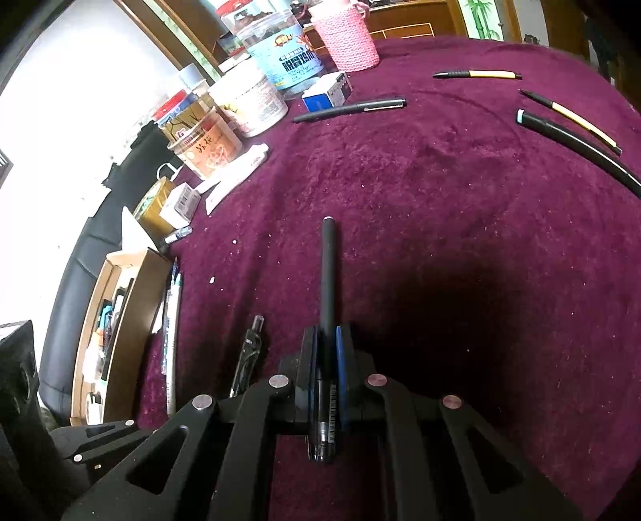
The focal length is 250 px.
[request] distance camera the point at [505, 281]
Answer in meters. Digits only.
[reply] 0.103
[request] distance camera the point at [328, 90]
Answer in meters. Digits only.
[reply] 0.229
[request] distance camera the point at [473, 146]
Answer in meters. Digits only.
[reply] 0.148
[request] distance camera the point at [220, 325]
Answer in meters. Digits only.
[reply] 0.173
[request] distance camera the point at [194, 333]
Answer in meters. Digits only.
[reply] 0.182
[request] distance camera the point at [148, 104]
Answer in meters. Digits only.
[reply] 0.986
[request] Depth to the point at [241, 140], please. Answer in meters. Digits only.
[reply] 0.328
[request] What is the true 3D distance from the point at [148, 104] to the point at [505, 281] (meters)? Digits only.
[reply] 1.821
